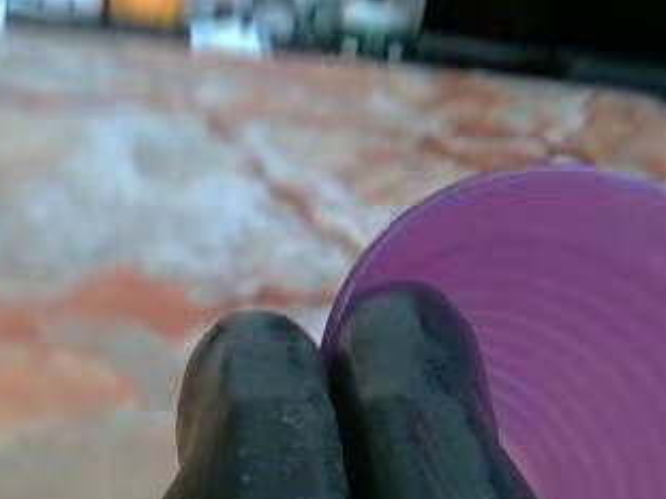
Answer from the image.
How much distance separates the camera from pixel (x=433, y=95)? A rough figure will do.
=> 65 centimeters
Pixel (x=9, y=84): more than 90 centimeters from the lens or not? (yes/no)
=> no
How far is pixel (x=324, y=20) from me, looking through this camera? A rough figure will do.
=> 117 centimeters
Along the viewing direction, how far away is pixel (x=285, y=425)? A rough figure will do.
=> 7 centimeters
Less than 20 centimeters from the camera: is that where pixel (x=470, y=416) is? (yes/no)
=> yes
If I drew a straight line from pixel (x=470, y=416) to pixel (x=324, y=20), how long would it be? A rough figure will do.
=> 114 centimeters
